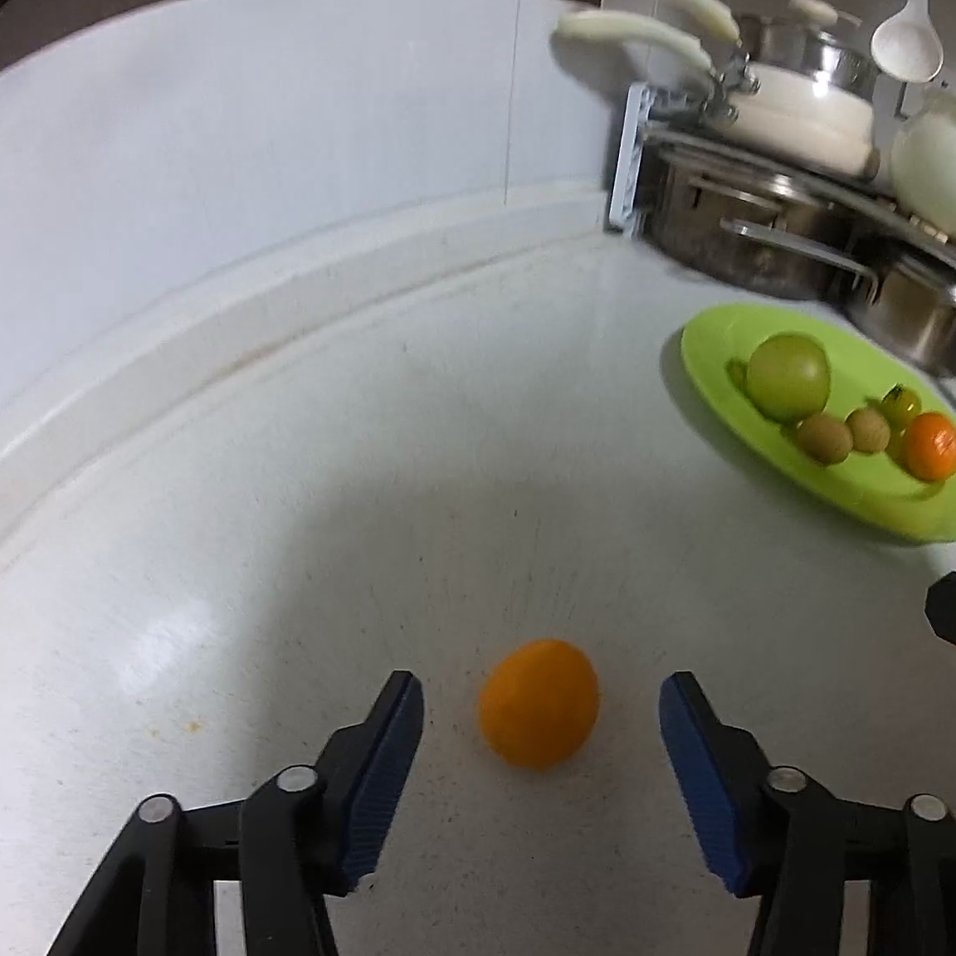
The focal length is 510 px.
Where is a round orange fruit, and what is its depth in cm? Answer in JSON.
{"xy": [539, 704], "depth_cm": 13.2}
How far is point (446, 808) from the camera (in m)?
0.136
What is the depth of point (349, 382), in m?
0.256
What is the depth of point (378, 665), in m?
0.162
